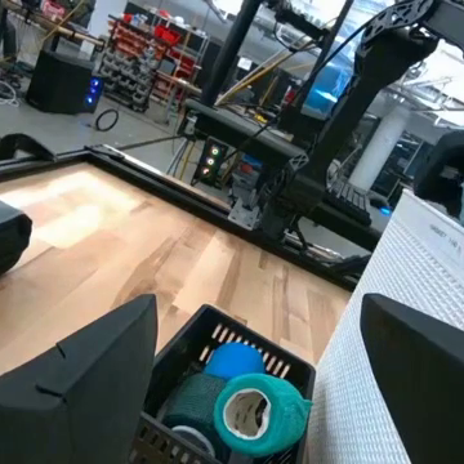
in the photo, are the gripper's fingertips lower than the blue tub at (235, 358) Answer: No.
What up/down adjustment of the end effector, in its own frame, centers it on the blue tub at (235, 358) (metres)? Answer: Shift 0.150 metres down.
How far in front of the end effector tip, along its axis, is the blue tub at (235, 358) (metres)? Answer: 0.183 metres more.
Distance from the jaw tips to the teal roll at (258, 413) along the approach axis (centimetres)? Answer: Roughly 11.7 centimetres.
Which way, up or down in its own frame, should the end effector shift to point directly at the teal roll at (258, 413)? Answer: Go down.
